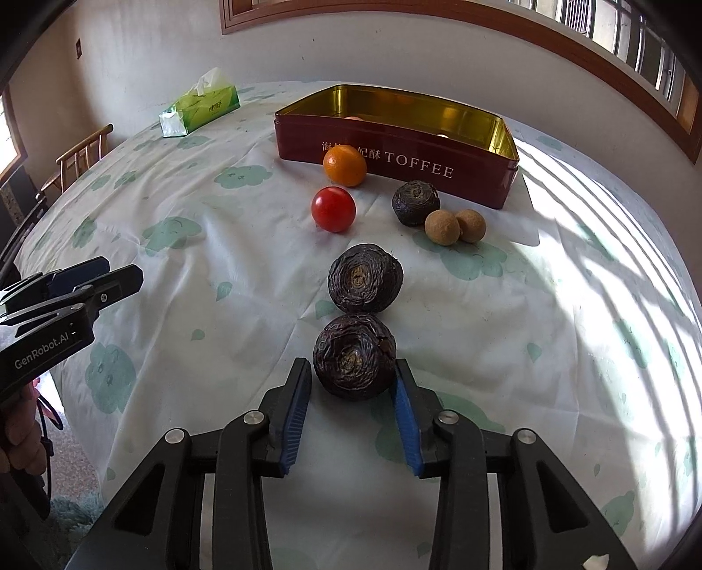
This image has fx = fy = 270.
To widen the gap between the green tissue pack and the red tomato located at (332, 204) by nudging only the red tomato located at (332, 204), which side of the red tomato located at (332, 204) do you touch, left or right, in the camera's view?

Left

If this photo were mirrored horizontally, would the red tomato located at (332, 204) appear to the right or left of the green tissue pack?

Left

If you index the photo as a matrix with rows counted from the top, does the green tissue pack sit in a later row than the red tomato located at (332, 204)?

No

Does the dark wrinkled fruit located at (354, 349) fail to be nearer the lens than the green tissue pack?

No

